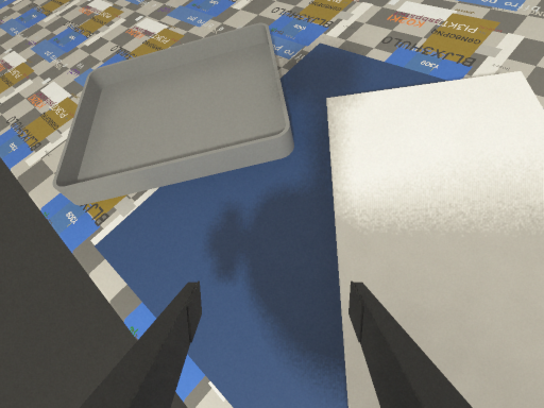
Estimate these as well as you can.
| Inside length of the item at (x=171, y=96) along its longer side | 0.202 m |
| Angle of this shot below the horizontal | 55° |
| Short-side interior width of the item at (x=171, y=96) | 0.169 m |
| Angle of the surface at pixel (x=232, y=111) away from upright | 90° |
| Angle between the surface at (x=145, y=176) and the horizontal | 90° |
